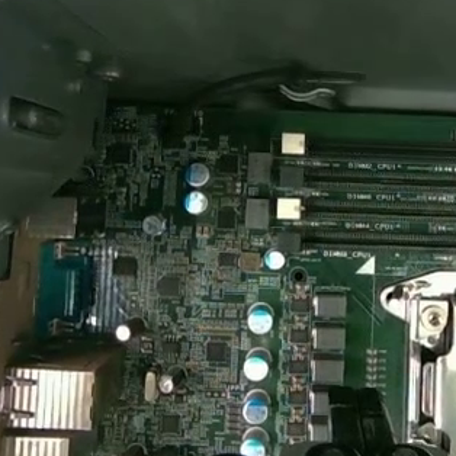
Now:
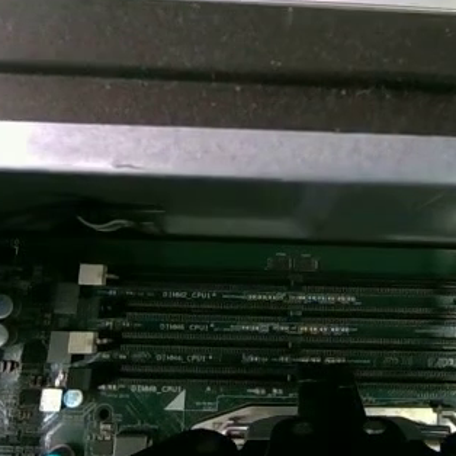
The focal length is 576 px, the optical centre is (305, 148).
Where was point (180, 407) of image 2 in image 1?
[371, 271]
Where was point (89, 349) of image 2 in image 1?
[296, 214]
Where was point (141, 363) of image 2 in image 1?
[331, 230]
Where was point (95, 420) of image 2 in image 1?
[290, 281]
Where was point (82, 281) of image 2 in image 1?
[285, 149]
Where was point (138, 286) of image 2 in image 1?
[326, 157]
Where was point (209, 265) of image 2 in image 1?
[394, 136]
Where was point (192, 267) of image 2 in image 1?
[377, 139]
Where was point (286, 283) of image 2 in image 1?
out of view
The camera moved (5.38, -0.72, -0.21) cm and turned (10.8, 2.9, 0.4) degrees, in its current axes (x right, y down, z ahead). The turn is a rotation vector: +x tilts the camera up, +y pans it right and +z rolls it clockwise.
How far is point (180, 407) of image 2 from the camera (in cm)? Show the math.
In image 1: (371, 271)
Lens distortion: small
Without the rotation = (371, 271) rotated by (-10.8, -2.9, -0.4) degrees = (346, 389)
Parallax in x = 346 - 180 = 166 px
Pixels from centre = 346 - 305 = 41 px
Depth = (focal length * move right - pixels from centre * move ahead) / parallax = (576 * 5.38 - 41 * (-0.21)) / 166 = (3098.88 - (-8.61)) / 166 = 3107.49 / 166 = 18.7 cm
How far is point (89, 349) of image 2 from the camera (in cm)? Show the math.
In image 1: (296, 214)
Lens distortion: small
Without the rotation = (296, 214) rotated by (-10.8, -2.9, -0.4) degrees = (267, 328)
Parallax in x = 267 - 89 = 178 px
Pixels from centre = 267 - 305 = -38 px
Depth = (focal length * move right - pixels from centre * move ahead) / parallax = (576 * 5.38 - (-38) * (-0.21)) / 178 = (3098.88 - 7.98) / 178 = 3090.9 / 178 = 17.4 cm
